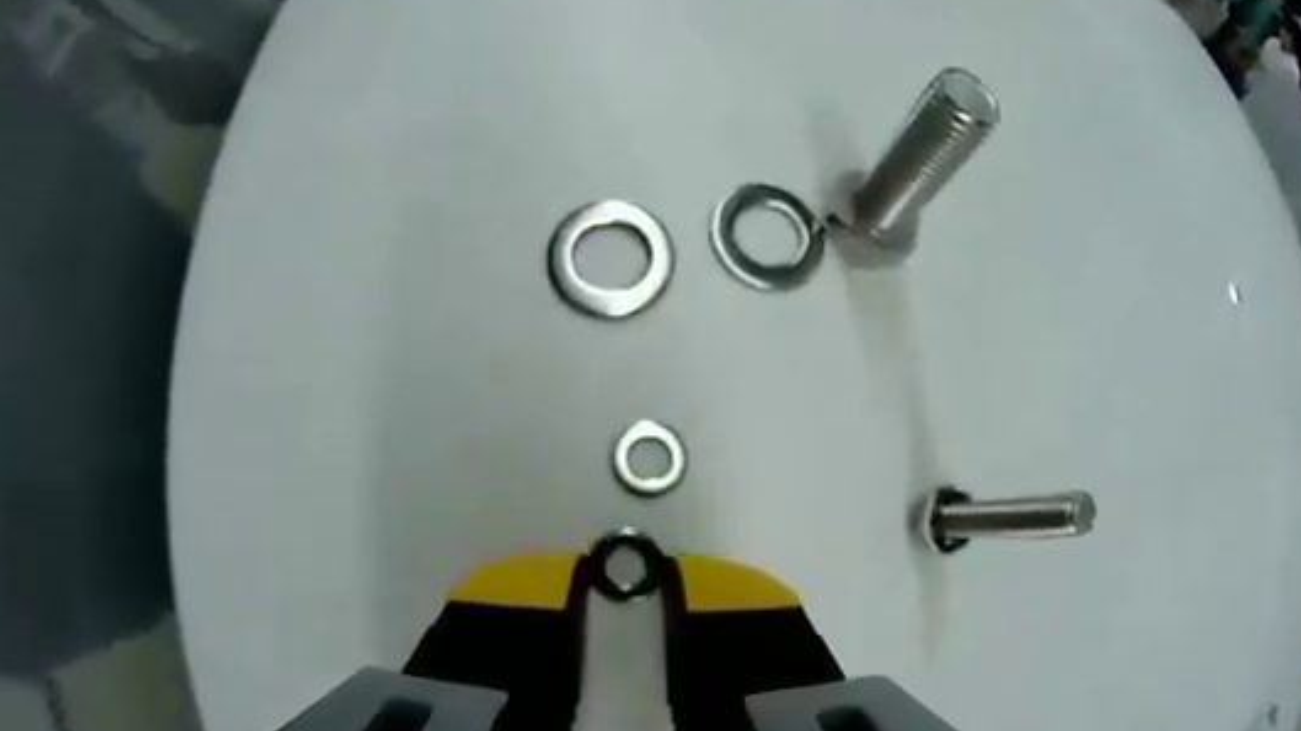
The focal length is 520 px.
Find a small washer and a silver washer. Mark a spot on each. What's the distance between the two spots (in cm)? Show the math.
Small washer: pixel (771, 276), depth ~ 14.3 cm
Silver washer: pixel (601, 301), depth ~ 14.2 cm
Offset in the image plane ~ 4.9 cm
Depth offset = 14.3 - 14.2 = 0.1 cm
Distance = sqrt(offset in the image plane**2 + depth offset**2) = sqrt(4.9**2 + 0.1**2) = 4.9 cm
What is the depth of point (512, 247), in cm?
14.9
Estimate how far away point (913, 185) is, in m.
0.12
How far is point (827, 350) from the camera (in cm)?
13.7
